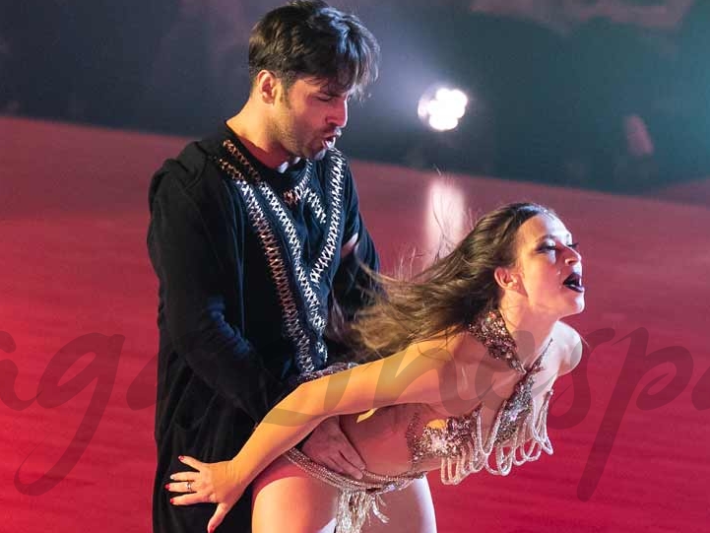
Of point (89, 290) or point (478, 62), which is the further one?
point (478, 62)

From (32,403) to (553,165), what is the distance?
34.9 ft

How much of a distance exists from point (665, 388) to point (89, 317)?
213 cm

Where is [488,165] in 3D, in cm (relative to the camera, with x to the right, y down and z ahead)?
(83, -63, 2023)

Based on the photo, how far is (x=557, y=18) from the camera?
1967 cm

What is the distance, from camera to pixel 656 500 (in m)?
8.55

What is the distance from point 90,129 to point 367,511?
1754cm

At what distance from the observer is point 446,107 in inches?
797

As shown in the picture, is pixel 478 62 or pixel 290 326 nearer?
pixel 290 326

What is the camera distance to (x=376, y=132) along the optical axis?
20.8 meters

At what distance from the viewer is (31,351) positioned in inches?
419

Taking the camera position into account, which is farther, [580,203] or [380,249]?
[580,203]

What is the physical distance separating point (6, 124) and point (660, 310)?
9.52m

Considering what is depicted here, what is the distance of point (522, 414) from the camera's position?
470cm

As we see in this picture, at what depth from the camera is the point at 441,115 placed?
20280mm

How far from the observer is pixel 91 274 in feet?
43.3

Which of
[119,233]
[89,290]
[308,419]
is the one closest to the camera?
[308,419]

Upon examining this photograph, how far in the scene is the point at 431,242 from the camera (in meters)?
14.9

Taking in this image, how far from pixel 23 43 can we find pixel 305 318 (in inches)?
703

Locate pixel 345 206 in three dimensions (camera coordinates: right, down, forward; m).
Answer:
(-0.01, -0.09, 4.89)

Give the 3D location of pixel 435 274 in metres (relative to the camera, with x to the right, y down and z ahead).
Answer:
(0.12, 0.01, 4.73)

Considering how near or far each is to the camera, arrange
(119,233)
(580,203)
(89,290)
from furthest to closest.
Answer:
(580,203) → (119,233) → (89,290)

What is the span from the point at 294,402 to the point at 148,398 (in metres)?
5.76
